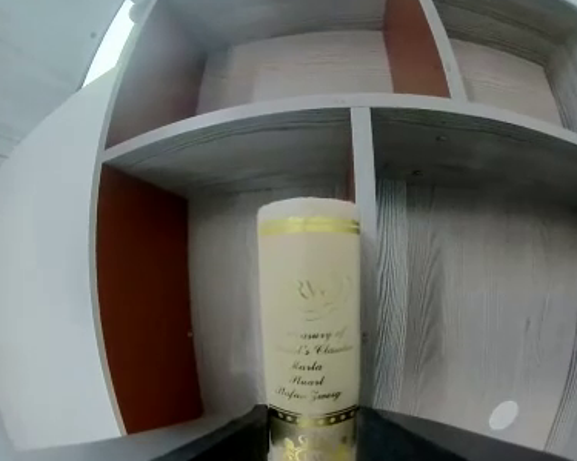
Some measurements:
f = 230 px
What is the direct line distance between the cream book near (310,348) and pixel (348,375)? Answer in millimeters. Answer: 21
Who's closer to the camera, pixel (245,188) or pixel (400,334)? Answer: pixel (400,334)
Is pixel (180,295) at a shallower depth than the cream book near (310,348)? Answer yes or no. Answer: no
Depth-wise, pixel (348,375) or pixel (133,357): which comes first? Answer: pixel (348,375)
what is distance of pixel (390,460) to the camera
Answer in millimeters. Answer: 48
Is pixel (133,344) less than 100 millimetres away from where the picture was taken? Answer yes or no. Answer: no
